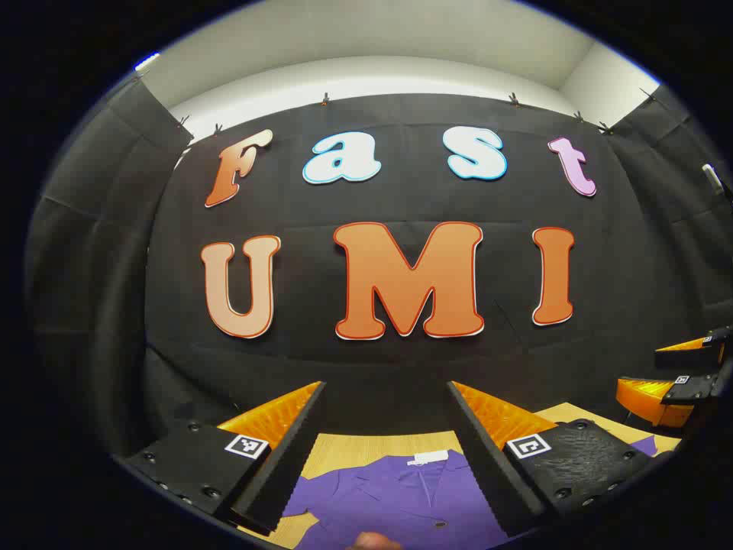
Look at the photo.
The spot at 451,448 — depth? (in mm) 525
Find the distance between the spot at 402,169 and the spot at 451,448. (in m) 0.965
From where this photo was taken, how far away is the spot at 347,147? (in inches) 27.3
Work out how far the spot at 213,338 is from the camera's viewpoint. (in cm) 69.4
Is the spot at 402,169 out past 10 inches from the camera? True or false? true
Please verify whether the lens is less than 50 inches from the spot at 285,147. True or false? true
